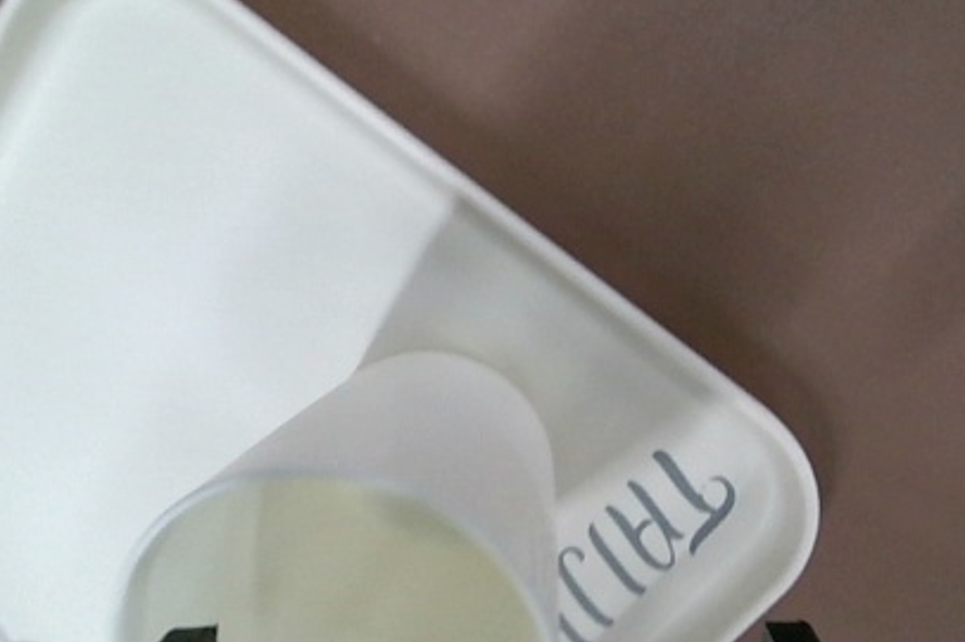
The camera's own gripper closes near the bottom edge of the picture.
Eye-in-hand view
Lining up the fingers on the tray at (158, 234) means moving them 8 centimetres to the left and 7 centimetres up.
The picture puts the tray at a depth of 22 centimetres.
